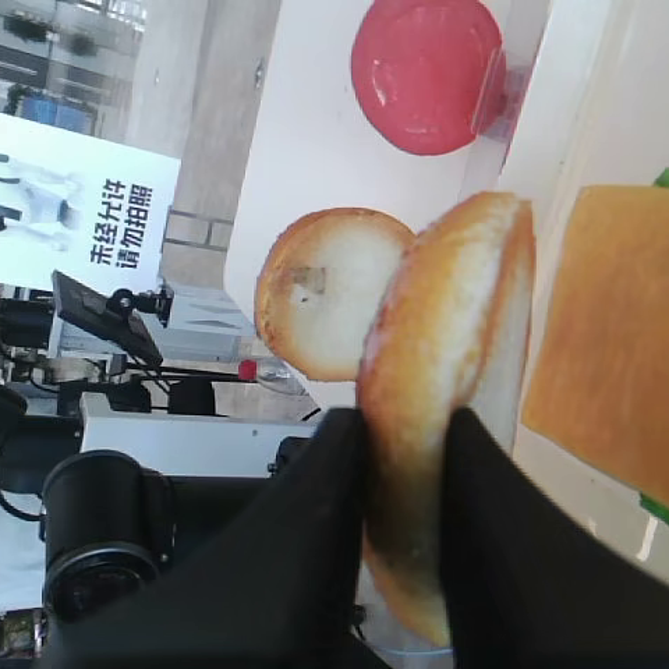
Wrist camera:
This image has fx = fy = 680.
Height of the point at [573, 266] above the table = 0.05 m
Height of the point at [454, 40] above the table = 0.04 m
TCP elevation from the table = 0.14 m
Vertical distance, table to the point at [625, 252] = 0.05 m
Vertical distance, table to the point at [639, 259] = 0.05 m
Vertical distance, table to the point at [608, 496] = 0.00 m
